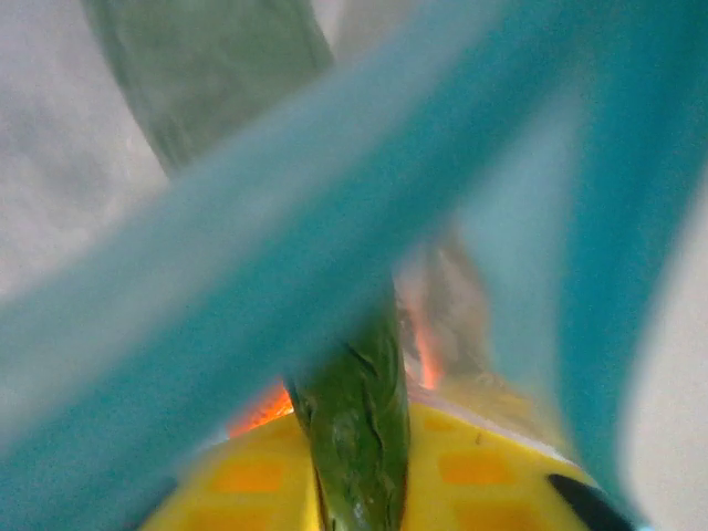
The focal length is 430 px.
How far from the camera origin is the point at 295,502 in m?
0.067

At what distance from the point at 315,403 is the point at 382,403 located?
1.1 cm

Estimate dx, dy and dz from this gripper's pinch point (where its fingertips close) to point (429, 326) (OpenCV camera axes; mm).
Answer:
(34, -7, 110)

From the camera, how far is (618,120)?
0.160 m

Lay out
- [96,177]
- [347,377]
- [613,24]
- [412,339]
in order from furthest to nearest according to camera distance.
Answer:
[96,177]
[412,339]
[613,24]
[347,377]

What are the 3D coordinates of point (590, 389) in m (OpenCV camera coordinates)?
(0.095, 0.050, 0.174)

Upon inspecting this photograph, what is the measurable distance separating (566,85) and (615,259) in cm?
7.0

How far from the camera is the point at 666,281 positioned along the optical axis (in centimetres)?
15.8

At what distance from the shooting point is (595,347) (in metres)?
0.173

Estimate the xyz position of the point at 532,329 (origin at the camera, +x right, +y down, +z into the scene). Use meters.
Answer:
(0.075, 0.027, 0.183)

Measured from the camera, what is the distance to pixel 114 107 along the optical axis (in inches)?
11.03

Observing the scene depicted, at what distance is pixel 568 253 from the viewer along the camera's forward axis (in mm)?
174

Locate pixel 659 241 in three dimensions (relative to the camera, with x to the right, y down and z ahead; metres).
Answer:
(0.113, -0.009, 0.158)

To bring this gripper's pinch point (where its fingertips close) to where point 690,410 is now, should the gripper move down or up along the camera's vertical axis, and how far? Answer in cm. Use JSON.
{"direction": "down", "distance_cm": 1.9}

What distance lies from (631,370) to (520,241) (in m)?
0.065

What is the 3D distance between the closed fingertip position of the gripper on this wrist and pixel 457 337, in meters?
0.114

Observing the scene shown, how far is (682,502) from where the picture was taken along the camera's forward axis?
16.6 centimetres

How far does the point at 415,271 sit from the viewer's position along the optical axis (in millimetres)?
204

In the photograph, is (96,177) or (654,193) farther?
(96,177)

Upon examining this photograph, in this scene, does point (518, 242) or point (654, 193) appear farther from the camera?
point (518, 242)

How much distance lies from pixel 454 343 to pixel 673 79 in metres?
0.131

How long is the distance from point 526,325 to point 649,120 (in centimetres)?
9.0

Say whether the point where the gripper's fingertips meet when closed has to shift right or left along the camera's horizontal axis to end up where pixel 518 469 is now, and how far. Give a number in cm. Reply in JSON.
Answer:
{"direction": "right", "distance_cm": 2.4}

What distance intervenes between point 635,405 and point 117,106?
32.8 centimetres

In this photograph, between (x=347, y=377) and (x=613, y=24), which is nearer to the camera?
(x=347, y=377)

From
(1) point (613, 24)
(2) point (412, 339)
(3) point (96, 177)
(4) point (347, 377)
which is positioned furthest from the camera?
(3) point (96, 177)

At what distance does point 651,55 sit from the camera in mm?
153
